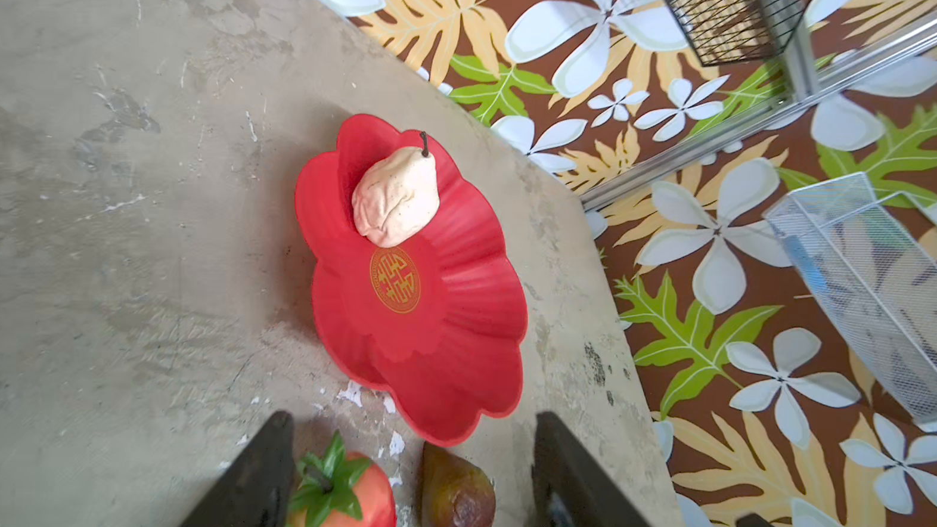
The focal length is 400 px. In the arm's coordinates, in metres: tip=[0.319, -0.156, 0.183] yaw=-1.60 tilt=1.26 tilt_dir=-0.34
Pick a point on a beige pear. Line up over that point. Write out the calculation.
Beige pear: at (394, 195)
Where the gripper would land: (162, 499)
Error right in the image ~ 0.083 m
Error up in the image ~ 0.182 m
Image right, in the arm's axes = (cos(yaw), sin(yaw)) = (cos(-1.60), sin(-1.60)) = (-0.029, -1.000)
Image up, in the arm's axes = (-sin(yaw), cos(yaw)) = (1.000, -0.029)
Move = error right * image right + error up * image up = 0.083 * (-0.029, -1.000) + 0.182 * (1.000, -0.029) = (0.180, -0.088) m
New position = tip + move = (0.319, -0.156) + (0.180, -0.088) = (0.499, -0.244) m
Length of the move = sqrt(0.180**2 + (-0.088)**2) = 0.200 m
Lined up to begin with (within 0.02 m)? 0.200 >= 0.02, so no
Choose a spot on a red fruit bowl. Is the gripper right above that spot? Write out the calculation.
Red fruit bowl: at (418, 307)
Where the gripper would land: (162, 499)
Error right in the image ~ 0.164 m
Error up in the image ~ 0.142 m
Image right, in the arm's axes = (cos(yaw), sin(yaw)) = (cos(-1.60), sin(-1.60)) = (-0.029, -1.000)
Image up, in the arm's axes = (-sin(yaw), cos(yaw)) = (1.000, -0.029)
Move = error right * image right + error up * image up = 0.164 * (-0.029, -1.000) + 0.142 * (1.000, -0.029) = (0.137, -0.168) m
New position = tip + move = (0.319, -0.156) + (0.137, -0.168) = (0.456, -0.324) m
Length of the move = sqrt(0.137**2 + (-0.168)**2) = 0.217 m
Lined up (within 0.02 m)? 0.217 >= 0.02, so no
